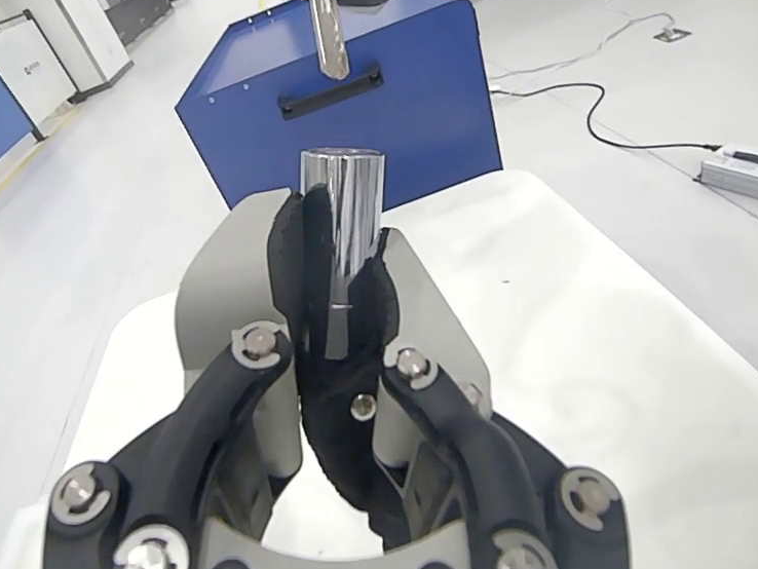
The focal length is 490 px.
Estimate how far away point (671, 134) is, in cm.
165.3
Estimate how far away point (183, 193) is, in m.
2.625
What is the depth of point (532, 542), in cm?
6.2
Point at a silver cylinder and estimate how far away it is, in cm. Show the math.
Location: (350, 176)
Opposite edges: (343, 149), (343, 357)
Size in pixels = 357 - 149 = 208 px
Actual size ≈ 4.8 cm
Depth = focal length · actual size / size in pixels = 490 · 4.8 / 208 = 11.3 cm
